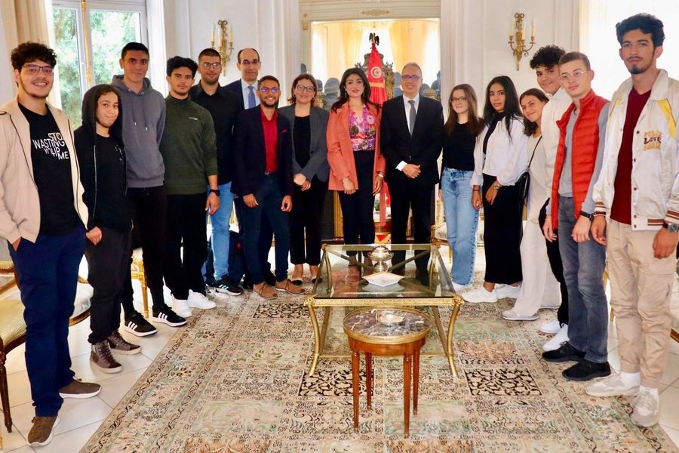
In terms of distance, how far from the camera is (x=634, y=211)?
2.38 metres

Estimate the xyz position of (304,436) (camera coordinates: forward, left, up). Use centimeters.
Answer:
(244, 15, -87)

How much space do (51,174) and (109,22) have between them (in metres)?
4.31

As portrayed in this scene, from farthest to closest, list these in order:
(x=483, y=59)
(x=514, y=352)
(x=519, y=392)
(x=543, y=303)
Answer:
(x=483, y=59) > (x=543, y=303) > (x=514, y=352) > (x=519, y=392)

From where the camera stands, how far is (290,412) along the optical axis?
2639 millimetres

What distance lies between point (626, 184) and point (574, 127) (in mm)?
485

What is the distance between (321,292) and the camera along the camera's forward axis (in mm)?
2869

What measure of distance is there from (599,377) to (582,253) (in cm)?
63

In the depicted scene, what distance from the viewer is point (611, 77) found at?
581 cm

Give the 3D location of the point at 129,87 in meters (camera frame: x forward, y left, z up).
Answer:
(3.43, 1.23, 0.81)

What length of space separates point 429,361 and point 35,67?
234cm

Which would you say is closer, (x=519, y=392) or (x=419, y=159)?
(x=519, y=392)

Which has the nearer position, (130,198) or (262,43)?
(130,198)

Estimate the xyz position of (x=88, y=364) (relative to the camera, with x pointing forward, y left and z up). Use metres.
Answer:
(3.22, 1.38, -0.76)

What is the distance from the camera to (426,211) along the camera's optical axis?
4.38 m

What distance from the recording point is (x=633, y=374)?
268cm

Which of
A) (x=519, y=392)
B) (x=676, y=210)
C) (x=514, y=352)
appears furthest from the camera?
(x=514, y=352)

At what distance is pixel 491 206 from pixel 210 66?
2.16 meters

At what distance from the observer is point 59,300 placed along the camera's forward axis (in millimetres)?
2623

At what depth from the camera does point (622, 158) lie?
2459 mm

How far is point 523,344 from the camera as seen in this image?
3.39m

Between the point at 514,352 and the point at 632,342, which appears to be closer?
the point at 632,342

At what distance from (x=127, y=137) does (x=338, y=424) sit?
2.02 metres
